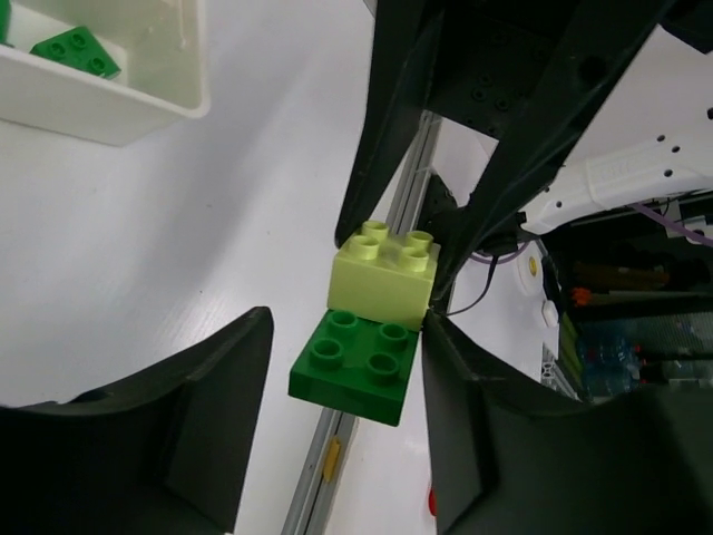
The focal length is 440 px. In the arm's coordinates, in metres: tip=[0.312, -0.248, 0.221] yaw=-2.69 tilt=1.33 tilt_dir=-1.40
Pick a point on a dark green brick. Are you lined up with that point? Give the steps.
Dark green brick: at (359, 378)
Spot straight below the gripper: (338, 320)
Error right in the image ≈ -0.015 m, ignoring height (the point only appears right of the landing spot because of the viewpoint)
Error up in the image ≈ -0.021 m
Image right, in the arm's axes = (cos(yaw), sin(yaw)) = (cos(-2.69), sin(-2.69)) = (-0.900, -0.436)
Image up, in the arm's axes = (-sin(yaw), cos(yaw)) = (0.436, -0.900)
Move = error right × image right + error up × image up = -0.015 × (-0.900, -0.436) + (-0.021) × (0.436, -0.900) = (0.004, 0.025) m
Goal = tip + move = (0.312, -0.248) + (0.004, 0.025) = (0.316, -0.223) m
Length of the move = √(0.004² + 0.025²) = 0.025 m
Lined up (within 0.02 m)? 0.025 ≥ 0.02, so no
